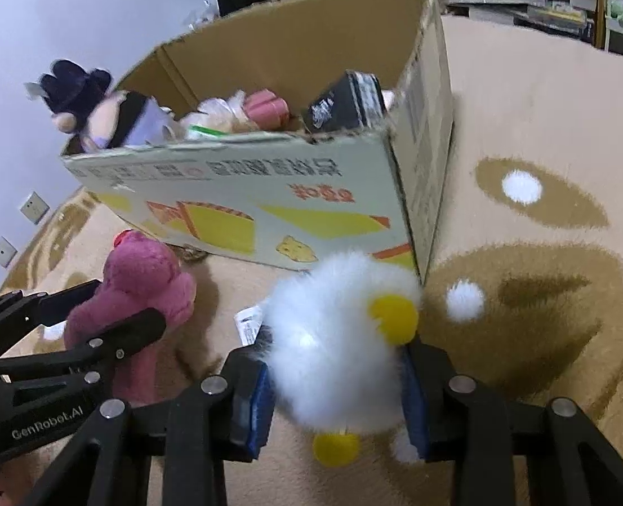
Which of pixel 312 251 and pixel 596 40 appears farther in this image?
pixel 596 40

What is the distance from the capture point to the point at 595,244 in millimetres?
147

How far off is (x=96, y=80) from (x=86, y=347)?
0.157 m

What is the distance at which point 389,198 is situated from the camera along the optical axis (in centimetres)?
11.6

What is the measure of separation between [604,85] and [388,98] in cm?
23.8

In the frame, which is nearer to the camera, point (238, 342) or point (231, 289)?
point (238, 342)

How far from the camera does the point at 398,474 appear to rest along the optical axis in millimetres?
134

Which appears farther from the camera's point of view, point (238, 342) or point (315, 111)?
point (238, 342)

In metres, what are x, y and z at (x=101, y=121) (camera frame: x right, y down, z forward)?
(-0.126, -0.075, 0.168)

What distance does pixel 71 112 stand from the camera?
0.157 meters

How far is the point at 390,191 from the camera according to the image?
0.113m

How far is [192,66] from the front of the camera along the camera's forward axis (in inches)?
10.57

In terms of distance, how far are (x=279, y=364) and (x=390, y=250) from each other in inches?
3.06

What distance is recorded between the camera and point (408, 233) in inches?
5.25

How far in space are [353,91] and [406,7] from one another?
0.092 m

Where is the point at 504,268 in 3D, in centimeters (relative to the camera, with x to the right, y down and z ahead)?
(10.2, 1.0, 16.5)

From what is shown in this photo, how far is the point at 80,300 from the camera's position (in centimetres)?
19.1
